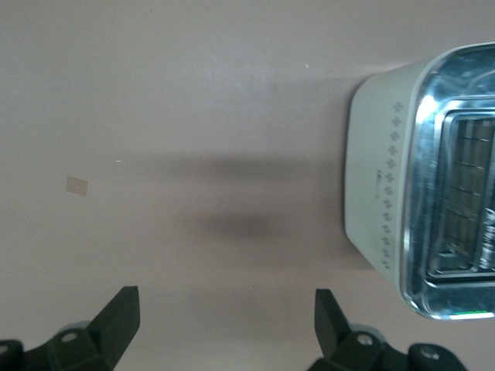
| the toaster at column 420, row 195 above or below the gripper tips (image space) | above |
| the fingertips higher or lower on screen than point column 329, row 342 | higher |
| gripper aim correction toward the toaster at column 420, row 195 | right by 160 millimeters, up by 41 millimeters |
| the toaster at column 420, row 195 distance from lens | 259 millimeters |
